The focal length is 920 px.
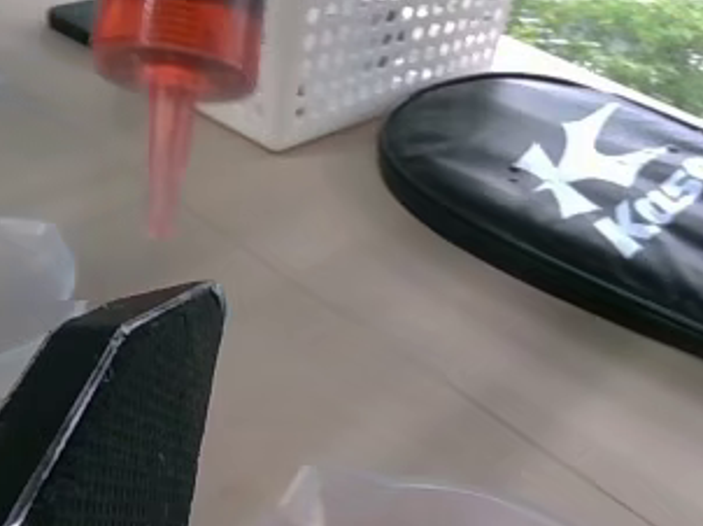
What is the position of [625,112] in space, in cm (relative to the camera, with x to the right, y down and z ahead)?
(16.8, -9.2, 55.2)

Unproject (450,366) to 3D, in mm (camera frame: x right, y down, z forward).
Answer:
(41, 44, 380)

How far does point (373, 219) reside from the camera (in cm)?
47.1

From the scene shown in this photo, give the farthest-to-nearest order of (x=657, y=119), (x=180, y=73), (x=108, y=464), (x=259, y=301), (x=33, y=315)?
(x=657, y=119)
(x=259, y=301)
(x=33, y=315)
(x=180, y=73)
(x=108, y=464)

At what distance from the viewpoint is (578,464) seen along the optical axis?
33.5 centimetres

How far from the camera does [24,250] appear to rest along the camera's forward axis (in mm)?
303

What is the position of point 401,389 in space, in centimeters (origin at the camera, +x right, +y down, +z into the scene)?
(2.0, 5.2, 36.8)

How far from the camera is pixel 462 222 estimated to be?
45.0 cm

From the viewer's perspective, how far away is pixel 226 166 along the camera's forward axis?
50.6 centimetres

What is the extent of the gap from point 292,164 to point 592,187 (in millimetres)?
164

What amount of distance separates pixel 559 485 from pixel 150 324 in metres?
0.271

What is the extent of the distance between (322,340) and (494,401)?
0.257 feet

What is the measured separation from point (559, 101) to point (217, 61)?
381mm

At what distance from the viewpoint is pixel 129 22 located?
0.708ft

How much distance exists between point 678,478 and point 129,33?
246 millimetres

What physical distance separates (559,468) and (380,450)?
67mm

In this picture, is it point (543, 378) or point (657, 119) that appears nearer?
point (543, 378)

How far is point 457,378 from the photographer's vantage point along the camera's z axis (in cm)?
37.5

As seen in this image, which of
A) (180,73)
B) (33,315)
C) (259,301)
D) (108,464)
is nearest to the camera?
(108,464)

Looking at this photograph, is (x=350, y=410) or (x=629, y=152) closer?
(x=350, y=410)

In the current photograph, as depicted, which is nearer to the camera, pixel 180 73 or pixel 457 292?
pixel 180 73

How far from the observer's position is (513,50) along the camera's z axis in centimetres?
66.1

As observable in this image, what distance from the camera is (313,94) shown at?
51.1 cm
